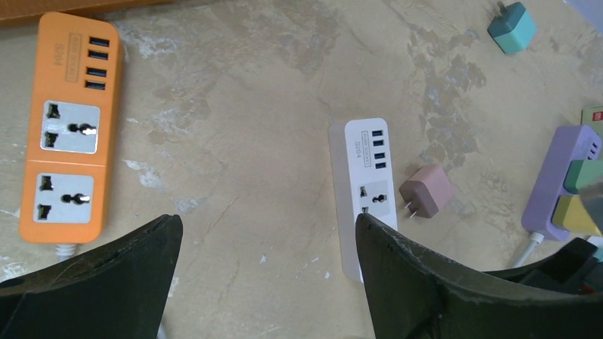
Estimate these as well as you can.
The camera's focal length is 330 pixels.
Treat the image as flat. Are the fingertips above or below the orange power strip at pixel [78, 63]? below
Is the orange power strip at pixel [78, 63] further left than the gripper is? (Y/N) Y
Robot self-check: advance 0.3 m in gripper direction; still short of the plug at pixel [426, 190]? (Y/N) N
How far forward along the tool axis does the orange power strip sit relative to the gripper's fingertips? 0.123 m
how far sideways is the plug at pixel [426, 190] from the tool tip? 0.155 m to the right
